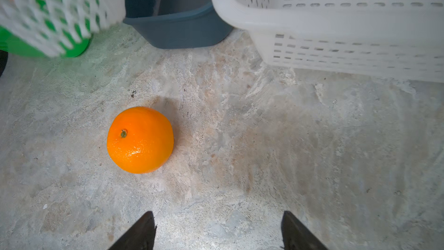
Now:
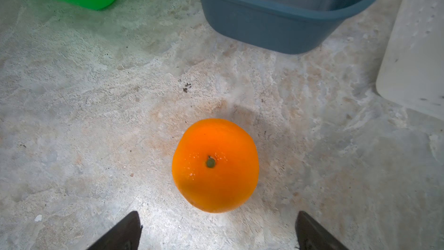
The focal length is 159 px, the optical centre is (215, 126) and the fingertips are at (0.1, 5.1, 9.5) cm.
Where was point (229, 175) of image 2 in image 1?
[136, 140]
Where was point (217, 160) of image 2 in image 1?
[128, 131]
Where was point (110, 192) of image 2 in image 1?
[87, 179]
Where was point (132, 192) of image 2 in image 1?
[101, 177]
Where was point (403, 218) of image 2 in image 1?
[299, 158]
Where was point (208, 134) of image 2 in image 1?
[125, 116]
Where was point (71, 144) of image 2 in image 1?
[64, 151]
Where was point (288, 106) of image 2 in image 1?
[203, 89]
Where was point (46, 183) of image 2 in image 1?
[49, 181]
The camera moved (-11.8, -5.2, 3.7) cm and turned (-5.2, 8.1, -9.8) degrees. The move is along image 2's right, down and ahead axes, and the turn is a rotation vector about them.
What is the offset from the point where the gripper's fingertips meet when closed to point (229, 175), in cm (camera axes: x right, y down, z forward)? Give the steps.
In image 1: (136, 140)
Lens distortion: small
Corrected for the turn = (136, 140) rotated by (5.2, -8.1, 9.8) degrees = (106, 109)
Shift in x = 106 − 229 = -123 px
Pixels from centre = 106 − 215 = -109 px
Depth = (focal length × move right − pixels from centre × move ahead) ÷ shift = (159 × (-11.8) − (-109) × 3.7) ÷ (-123) = (-1876.2 − (-403.3)) ÷ (-123) = -1472.9 ÷ (-123) = 12.0 cm
Right of the camera ≈ 1.0 cm
Down from the camera ≈ 3.4 cm
Offset = (right, down, depth) − fingertips = (1.0, 3.4, 12.0) − (0.1, 5.1, 9.5) = (0.9, -1.7, 2.5) cm
Between the fingers? no
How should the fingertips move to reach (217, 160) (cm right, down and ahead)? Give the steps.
In image 1: (128, 131)
Lens distortion: small
Corrected for the turn = (128, 131) rotated by (5.2, -8.1, 9.8) degrees = (97, 98)
Shift in x = 97 − 217 = -120 px
Pixels from centre = 97 − 215 = -118 px
Depth = (focal length × move right − pixels from centre × move ahead) ÷ shift = (159 × (-11.8) − (-118) × 3.7) ÷ (-120) = (-1876.2 − (-436.6)) ÷ (-120) = -1439.6 ÷ (-120) = 12.0 cm
Right of the camera ≈ 0.1 cm
Down from the camera ≈ 2.4 cm
Offset = (right, down, depth) − fingertips = (0.1, 2.4, 12.0) − (0.1, 5.1, 9.5) = (0.0, -2.7, 2.5) cm
Between the fingers? no
